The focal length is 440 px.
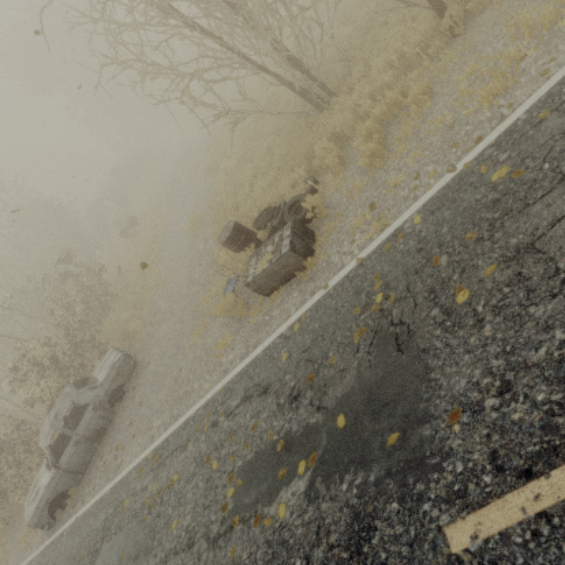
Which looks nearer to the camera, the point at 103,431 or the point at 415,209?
the point at 415,209

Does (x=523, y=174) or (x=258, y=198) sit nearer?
(x=523, y=174)

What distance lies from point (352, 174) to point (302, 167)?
181 centimetres

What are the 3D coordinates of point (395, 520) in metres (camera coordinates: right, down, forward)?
(0.96, 1.99, 3.71)

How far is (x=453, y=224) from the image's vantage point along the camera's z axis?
4.75 metres

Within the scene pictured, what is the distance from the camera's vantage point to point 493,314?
148 inches

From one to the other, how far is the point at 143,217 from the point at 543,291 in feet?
71.2

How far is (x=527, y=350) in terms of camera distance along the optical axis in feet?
11.0

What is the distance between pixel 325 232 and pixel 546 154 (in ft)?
13.1

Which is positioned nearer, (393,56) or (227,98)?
(393,56)

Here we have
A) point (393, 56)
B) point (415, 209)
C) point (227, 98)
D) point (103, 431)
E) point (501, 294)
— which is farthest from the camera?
point (227, 98)

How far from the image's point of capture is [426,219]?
5.22m

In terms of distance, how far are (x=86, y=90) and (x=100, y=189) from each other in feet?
48.4

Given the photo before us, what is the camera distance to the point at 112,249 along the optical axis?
2556cm

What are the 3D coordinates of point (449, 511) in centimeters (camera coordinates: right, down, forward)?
(130, 175, 335)

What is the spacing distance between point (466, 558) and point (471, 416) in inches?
38.8

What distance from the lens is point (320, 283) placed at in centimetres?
685

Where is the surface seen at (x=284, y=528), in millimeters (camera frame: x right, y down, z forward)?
(54, 2554, 4771)

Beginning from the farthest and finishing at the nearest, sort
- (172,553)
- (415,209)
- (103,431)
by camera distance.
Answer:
(103,431) > (172,553) > (415,209)

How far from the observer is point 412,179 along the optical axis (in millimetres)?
6143

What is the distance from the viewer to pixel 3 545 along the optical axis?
14.6m

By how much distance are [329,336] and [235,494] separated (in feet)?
7.50

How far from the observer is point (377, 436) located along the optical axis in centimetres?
427
